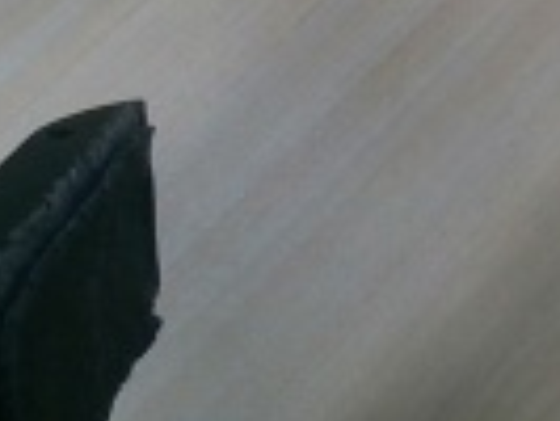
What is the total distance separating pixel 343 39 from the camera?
0.577 ft

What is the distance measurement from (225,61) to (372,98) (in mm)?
30

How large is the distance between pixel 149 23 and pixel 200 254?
1.92 inches

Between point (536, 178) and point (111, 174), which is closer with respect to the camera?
point (111, 174)

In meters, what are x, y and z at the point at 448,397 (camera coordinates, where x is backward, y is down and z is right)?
(-0.154, 0.031, 0.028)

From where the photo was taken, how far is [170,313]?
6.52 inches

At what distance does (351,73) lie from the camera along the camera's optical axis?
0.17m

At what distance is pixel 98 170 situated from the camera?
0.286ft

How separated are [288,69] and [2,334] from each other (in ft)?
0.37

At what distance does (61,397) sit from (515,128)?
0.11 m

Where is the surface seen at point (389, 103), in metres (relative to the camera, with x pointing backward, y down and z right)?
(-0.171, -0.020, 0.021)

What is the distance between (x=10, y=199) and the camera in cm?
8.0

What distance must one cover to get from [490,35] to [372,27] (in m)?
0.02

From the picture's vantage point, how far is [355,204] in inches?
6.54

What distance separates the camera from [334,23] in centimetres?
17.7

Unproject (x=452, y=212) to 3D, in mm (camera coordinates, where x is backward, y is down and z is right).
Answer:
(-163, 0, 31)

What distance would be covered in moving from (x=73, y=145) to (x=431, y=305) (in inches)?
3.41

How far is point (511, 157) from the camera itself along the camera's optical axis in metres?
0.16

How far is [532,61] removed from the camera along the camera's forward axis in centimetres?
16.9
